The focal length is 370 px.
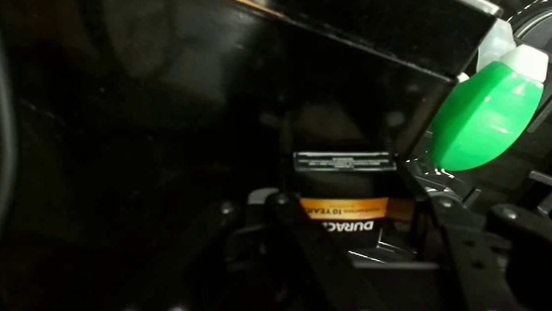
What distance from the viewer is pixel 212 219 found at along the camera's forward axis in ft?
0.366

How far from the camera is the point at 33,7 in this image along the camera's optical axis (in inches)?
5.20

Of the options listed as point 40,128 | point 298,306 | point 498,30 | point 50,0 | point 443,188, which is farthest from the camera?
point 443,188

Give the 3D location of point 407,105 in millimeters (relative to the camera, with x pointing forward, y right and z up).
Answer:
(151, 54, 21)

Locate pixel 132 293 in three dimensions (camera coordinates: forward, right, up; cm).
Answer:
(8.3, -3.2, -3.1)

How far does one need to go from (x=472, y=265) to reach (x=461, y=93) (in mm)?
152

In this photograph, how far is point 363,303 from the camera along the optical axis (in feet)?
0.241

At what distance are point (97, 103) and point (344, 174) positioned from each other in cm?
10.7

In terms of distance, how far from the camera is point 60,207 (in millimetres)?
185

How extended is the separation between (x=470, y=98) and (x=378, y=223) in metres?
0.099

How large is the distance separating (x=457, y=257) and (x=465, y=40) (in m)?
0.087

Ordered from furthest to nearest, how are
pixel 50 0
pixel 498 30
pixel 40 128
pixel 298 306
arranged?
1. pixel 498 30
2. pixel 40 128
3. pixel 50 0
4. pixel 298 306

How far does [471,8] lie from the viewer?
0.429 ft

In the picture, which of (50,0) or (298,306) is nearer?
(298,306)

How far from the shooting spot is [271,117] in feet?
0.506

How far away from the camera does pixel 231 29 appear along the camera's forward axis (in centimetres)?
13.5

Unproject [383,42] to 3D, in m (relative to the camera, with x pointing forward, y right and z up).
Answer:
(0.137, 0.041, 0.043)

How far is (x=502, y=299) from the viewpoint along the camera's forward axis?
7.5 cm

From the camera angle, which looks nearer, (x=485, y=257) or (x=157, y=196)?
(x=485, y=257)

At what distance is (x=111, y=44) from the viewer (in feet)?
0.455

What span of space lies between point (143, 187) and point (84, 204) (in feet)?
0.112

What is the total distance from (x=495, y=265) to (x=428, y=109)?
7.8 cm

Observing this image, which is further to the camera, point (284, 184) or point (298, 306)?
point (284, 184)
